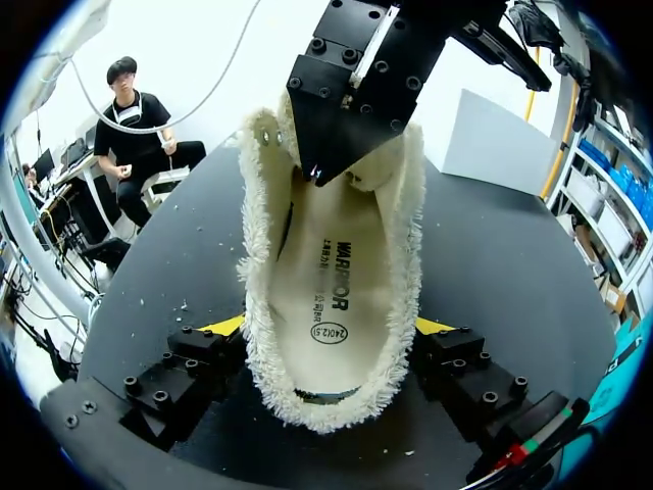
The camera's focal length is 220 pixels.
In the comparison between the surface at 157,346 and the surface at 313,393, the closer to the camera is the surface at 313,393.
From the lens, the surface at 313,238 is about 131 millimeters away.
Seen from the camera, of the surface at 338,249 and the surface at 429,389 the further one is the surface at 338,249.
Relative to the camera, the insole at 327,277 sits at a depth of 119 millimeters.
The camera sees the surface at 438,273 at a depth of 153 millimeters.
